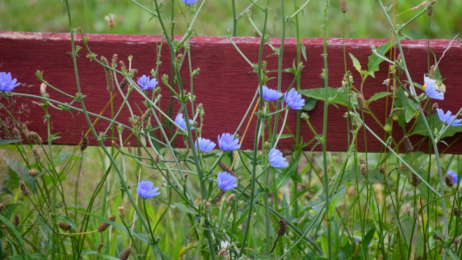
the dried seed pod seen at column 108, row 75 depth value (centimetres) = 85.4
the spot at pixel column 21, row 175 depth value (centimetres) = 94.2
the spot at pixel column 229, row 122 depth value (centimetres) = 99.3
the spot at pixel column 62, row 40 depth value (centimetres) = 97.4
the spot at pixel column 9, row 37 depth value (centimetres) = 97.6
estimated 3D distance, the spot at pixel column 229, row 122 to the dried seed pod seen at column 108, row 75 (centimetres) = 21.9
